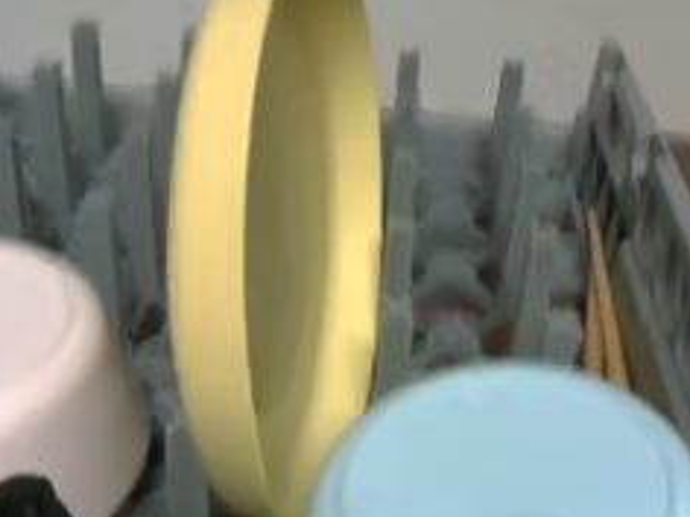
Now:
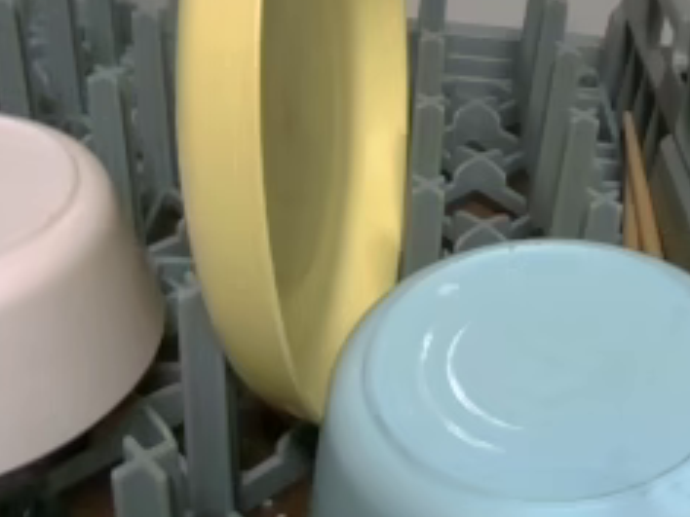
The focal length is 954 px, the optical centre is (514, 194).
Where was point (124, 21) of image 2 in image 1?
[111, 124]
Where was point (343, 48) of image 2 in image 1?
[321, 167]
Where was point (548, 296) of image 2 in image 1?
[506, 423]
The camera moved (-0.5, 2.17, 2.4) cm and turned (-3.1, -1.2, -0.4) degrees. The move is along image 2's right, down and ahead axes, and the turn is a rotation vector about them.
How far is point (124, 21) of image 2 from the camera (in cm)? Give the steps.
Match in image 1: (111, 124)
Lens distortion: small
Without the rotation = (111, 124) rotated by (3.1, 1.2, 0.4) degrees = (133, 70)
Shift in y = 70 - 21 = 49 px
Pixels from centre = 70 - 194 = -124 px
Depth = (focal length * move down - pixels from centre * move ahead) / shift = (954 * 2.17 - (-124) * 2.4) / 49 = (2070.18 - (-297.6)) / 49 = 2367.78 / 49 = 48.3 cm
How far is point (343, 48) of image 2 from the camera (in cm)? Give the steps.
Match in image 1: (321, 167)
Lens distortion: small
Without the rotation = (321, 167) rotated by (3.1, 1.2, 0.4) degrees = (342, 114)
Shift in y = 114 - 48 = 66 px
Pixels from centre = 114 - 194 = -80 px
Depth = (focal length * move down - pixels from centre * move ahead) / shift = (954 * 2.17 - (-80) * 2.4) / 66 = (2070.18 - (-192)) / 66 = 2262.18 / 66 = 34.3 cm
